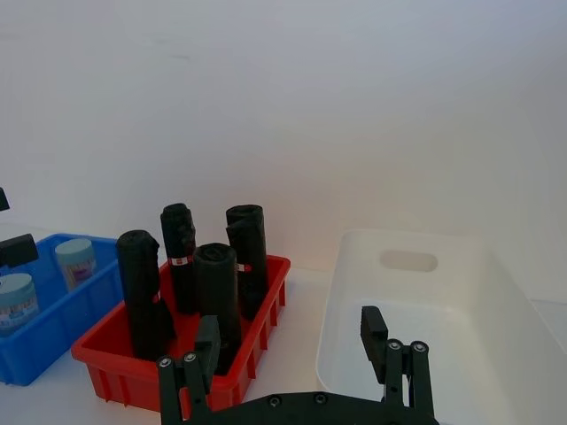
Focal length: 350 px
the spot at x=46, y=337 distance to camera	40.7 centimeters
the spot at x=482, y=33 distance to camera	42.6 centimeters
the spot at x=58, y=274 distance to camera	59.6 centimeters
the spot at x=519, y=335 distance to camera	34.3 centimeters
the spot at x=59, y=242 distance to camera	59.3 centimeters
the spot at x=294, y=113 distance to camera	52.9 centimeters
